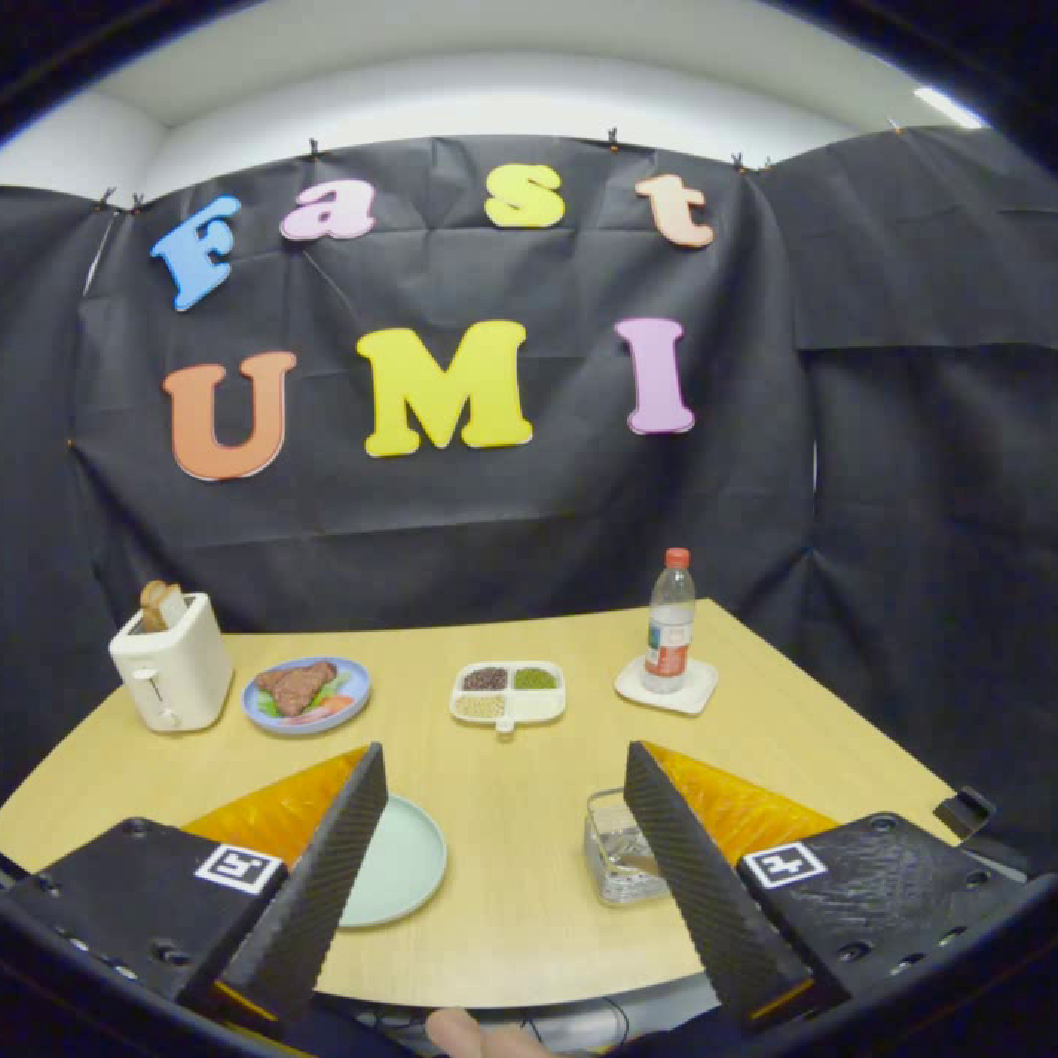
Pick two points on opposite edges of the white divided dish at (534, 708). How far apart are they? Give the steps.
Physical size ≈ 16.2 cm
Edges: (450, 697), (565, 697)
Size in pixels = 565 − 450 = 115 px
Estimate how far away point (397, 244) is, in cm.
82.3
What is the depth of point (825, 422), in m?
0.905
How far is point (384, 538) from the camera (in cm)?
100.0
